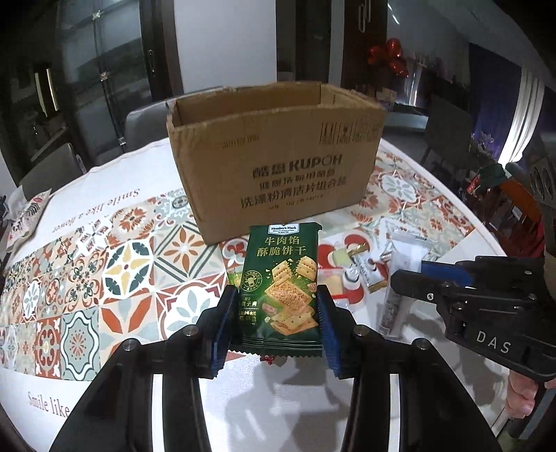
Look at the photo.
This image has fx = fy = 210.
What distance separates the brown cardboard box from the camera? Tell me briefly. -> About 192 mm from the camera.
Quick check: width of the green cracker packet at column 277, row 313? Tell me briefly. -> Somewhere near 43 mm.
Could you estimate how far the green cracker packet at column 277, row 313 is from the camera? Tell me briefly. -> Around 108 mm.
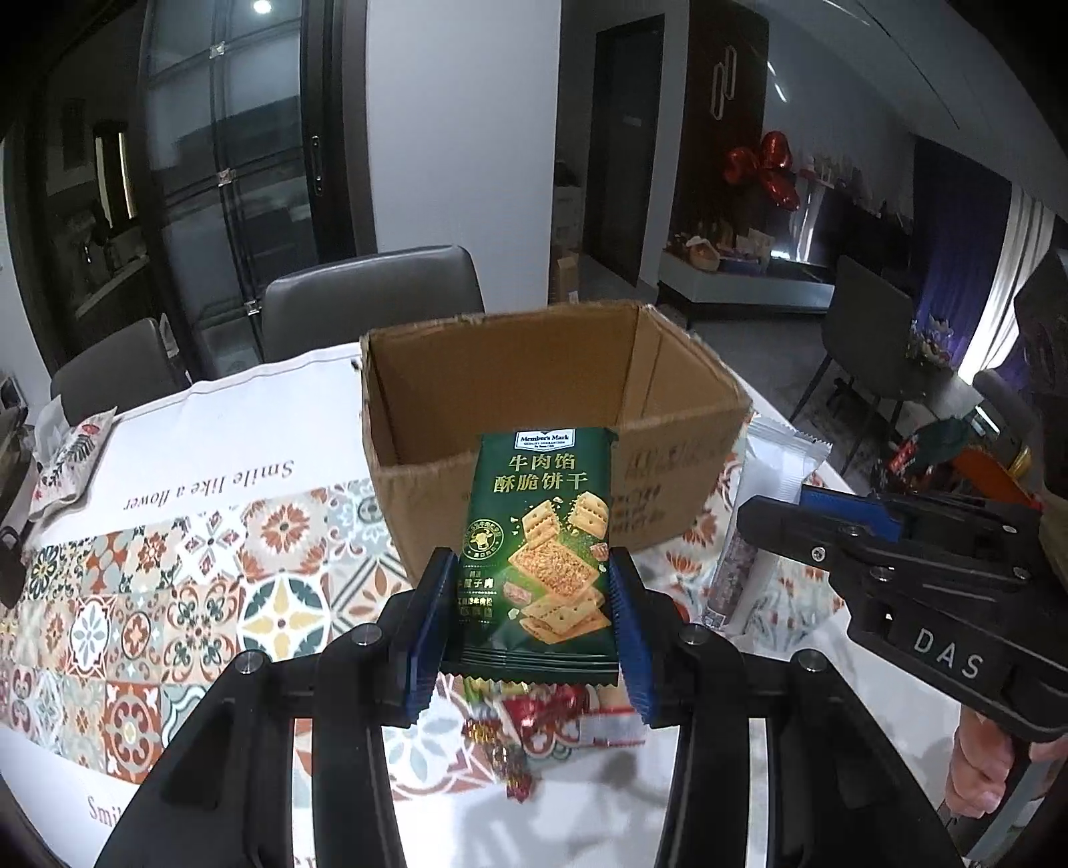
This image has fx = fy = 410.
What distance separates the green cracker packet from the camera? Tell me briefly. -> About 105 mm from the camera.
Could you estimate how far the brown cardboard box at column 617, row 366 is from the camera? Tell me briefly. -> Around 366 mm.
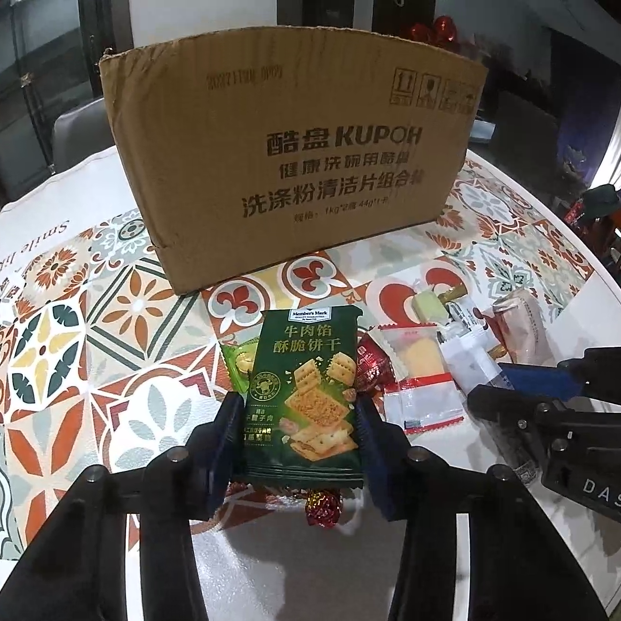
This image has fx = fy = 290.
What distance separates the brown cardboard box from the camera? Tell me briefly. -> About 121 mm from the camera.
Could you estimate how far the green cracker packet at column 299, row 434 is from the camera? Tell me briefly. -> Around 106 mm.
